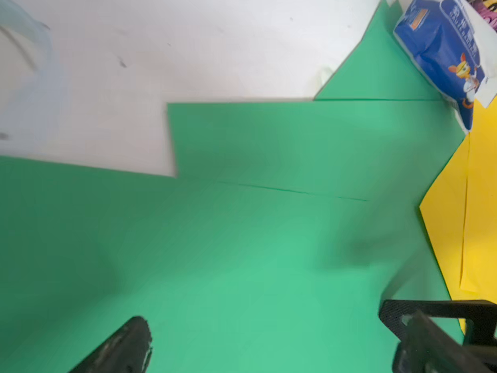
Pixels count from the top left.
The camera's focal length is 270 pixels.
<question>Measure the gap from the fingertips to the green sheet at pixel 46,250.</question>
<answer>about 9.4 cm</answer>
